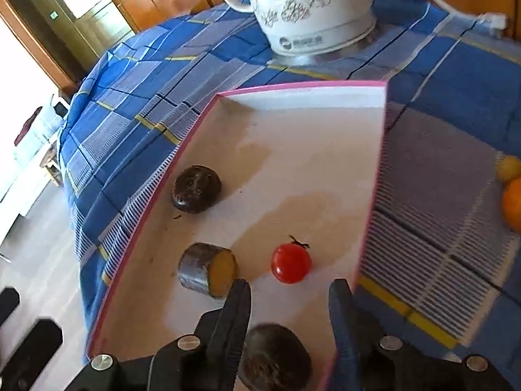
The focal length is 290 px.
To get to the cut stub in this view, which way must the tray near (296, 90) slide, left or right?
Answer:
Left.
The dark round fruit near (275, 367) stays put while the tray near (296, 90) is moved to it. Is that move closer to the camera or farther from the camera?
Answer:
Closer.
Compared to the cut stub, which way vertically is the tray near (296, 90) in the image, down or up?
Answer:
Up.
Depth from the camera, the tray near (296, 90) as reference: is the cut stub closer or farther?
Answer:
Closer.
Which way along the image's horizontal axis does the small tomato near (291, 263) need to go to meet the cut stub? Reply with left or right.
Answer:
Left.
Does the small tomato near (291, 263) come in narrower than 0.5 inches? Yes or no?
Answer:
No.
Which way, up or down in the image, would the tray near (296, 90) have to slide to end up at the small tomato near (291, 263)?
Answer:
Down.
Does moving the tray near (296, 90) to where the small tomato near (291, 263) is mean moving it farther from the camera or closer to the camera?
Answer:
Closer.
